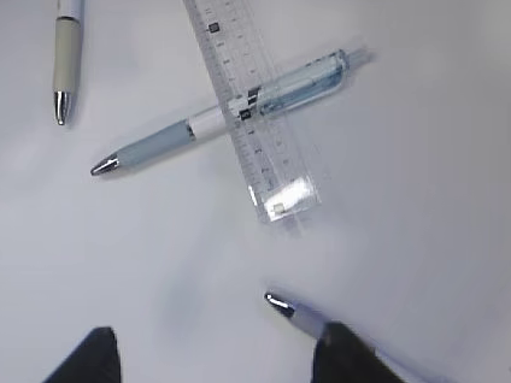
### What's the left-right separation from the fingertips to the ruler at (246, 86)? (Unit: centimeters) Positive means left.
-2.1

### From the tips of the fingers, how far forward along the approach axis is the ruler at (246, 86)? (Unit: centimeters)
19.6

